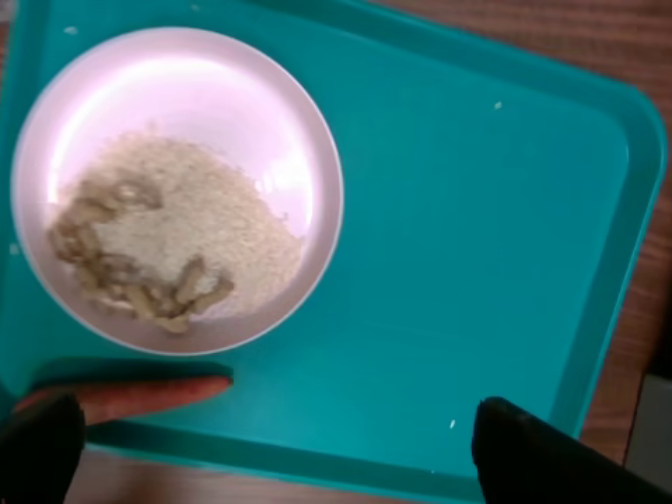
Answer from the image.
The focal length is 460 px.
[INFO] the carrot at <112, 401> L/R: left
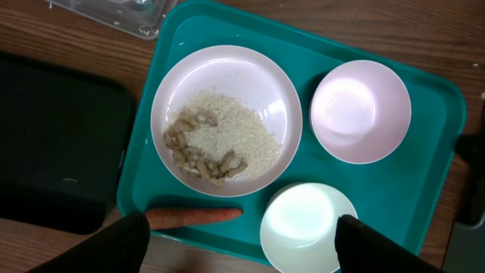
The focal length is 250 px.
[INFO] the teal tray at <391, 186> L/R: right
